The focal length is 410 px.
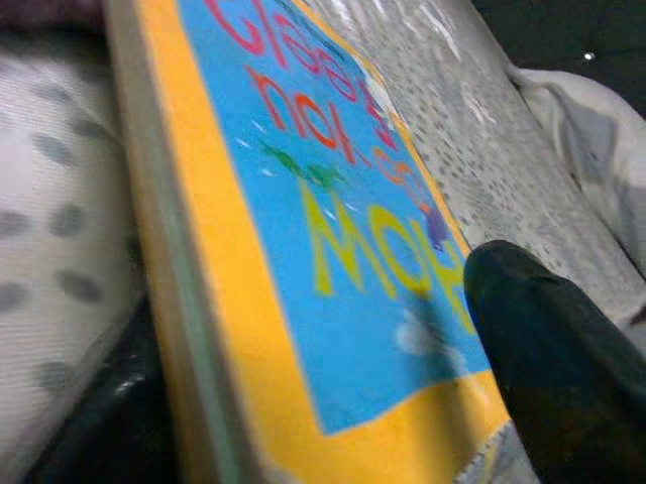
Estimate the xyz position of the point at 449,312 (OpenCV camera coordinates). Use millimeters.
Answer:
(37, 21, 123)

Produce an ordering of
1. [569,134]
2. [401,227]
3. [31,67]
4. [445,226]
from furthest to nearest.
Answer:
[569,134], [445,226], [401,227], [31,67]

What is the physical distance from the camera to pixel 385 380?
8.2cm

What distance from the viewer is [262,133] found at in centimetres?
9.7

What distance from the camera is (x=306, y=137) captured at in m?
0.114

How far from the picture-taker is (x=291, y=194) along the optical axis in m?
0.091

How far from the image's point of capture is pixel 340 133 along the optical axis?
0.137 metres

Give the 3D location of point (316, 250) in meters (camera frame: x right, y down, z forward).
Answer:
(-0.002, 0.002, 0.087)

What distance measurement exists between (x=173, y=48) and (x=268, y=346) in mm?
68

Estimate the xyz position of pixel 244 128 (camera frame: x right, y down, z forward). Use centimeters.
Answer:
(-1.8, -2.6, 9.2)

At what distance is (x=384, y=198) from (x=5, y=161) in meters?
0.099

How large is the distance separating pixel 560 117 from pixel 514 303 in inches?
34.56

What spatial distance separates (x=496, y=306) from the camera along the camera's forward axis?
82 mm

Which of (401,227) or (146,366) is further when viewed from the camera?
(401,227)

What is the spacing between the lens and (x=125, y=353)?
0.066 metres

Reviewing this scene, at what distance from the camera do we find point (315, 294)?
79 mm

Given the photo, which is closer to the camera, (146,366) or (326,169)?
(146,366)

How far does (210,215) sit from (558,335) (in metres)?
0.061

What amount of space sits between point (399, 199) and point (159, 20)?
90mm

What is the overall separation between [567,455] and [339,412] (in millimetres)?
37

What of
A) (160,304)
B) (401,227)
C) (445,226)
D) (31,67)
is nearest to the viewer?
(160,304)

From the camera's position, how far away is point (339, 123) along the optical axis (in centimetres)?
14.2

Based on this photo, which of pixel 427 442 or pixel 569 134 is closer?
pixel 427 442
